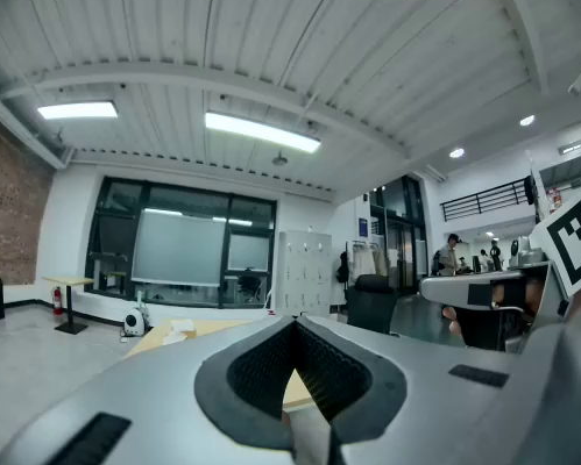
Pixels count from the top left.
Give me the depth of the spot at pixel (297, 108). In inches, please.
55.8 in

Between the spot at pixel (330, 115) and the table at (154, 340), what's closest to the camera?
The table at (154, 340)

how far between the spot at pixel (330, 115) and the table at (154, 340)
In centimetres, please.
221.1 cm

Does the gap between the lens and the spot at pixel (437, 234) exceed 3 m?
Yes

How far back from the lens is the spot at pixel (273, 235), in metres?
3.403 m

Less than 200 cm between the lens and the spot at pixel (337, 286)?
No

